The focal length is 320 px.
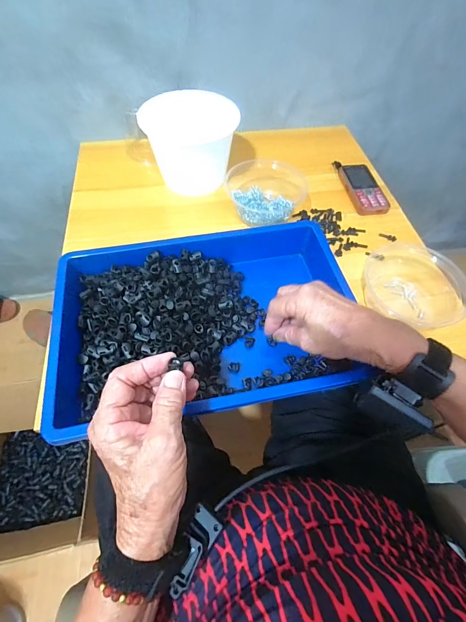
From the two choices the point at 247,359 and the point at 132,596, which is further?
the point at 247,359

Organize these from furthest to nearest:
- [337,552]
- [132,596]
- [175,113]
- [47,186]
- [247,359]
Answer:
[47,186]
[175,113]
[247,359]
[337,552]
[132,596]

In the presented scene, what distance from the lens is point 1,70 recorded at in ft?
1.81

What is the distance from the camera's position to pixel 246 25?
55.5 centimetres

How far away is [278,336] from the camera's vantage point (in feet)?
1.27

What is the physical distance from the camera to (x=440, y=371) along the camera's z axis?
0.913ft

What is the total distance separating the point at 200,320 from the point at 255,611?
279mm

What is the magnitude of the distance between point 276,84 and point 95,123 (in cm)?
38.2

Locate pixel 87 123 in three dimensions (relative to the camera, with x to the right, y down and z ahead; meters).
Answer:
(-0.300, -0.387, 0.649)

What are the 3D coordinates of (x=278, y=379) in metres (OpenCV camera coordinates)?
(0.056, 0.084, 0.391)

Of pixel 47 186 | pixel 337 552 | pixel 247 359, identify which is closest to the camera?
pixel 337 552

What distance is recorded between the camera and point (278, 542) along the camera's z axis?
272 mm

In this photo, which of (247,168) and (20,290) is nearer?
(247,168)

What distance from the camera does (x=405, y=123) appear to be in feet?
2.50

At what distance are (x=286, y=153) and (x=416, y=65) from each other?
31.9cm

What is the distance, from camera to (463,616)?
204 millimetres

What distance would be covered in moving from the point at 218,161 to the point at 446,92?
58.4 cm

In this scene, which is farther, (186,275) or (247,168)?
(247,168)

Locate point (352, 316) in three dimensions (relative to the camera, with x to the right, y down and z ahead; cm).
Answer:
(11.8, 0.6, 31.1)

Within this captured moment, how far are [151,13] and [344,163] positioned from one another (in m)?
0.43

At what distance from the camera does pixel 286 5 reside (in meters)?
0.55

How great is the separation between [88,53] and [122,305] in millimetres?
497

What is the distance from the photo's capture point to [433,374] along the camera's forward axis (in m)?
0.28
